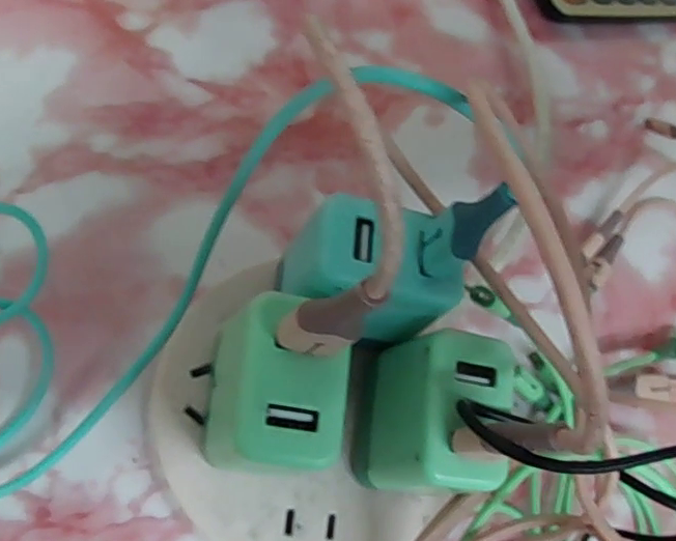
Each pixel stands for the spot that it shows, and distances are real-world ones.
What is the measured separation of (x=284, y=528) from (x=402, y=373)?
56mm

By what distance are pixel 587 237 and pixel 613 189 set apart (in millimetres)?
35

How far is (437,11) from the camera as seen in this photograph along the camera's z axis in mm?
309

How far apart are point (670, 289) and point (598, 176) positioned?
0.064 metres

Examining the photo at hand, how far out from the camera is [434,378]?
0.554 feet

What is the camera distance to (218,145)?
0.252m

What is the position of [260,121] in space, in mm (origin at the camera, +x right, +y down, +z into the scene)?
(-29, -56, 261)

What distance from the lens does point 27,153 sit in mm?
228

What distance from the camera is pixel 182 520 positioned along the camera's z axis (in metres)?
0.210

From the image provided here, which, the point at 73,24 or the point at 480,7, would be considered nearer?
the point at 73,24

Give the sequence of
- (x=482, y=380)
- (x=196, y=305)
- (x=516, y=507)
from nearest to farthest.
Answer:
1. (x=482, y=380)
2. (x=196, y=305)
3. (x=516, y=507)

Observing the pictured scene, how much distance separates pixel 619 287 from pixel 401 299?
0.170m

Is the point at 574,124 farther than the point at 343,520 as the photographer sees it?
Yes

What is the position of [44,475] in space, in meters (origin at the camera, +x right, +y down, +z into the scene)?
(-0.092, 0.063, 0.199)

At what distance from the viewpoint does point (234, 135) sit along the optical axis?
25.6 centimetres

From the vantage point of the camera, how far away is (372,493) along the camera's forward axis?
0.199 m

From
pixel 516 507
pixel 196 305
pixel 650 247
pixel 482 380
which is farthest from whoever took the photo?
pixel 650 247

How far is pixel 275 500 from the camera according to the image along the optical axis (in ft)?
0.618

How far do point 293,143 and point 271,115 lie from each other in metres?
0.014

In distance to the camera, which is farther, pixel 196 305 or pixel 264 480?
pixel 196 305

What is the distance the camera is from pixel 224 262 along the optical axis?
0.240 meters

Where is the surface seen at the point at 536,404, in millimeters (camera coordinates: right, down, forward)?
(76, 51, 259)

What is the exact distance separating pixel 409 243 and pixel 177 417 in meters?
0.085
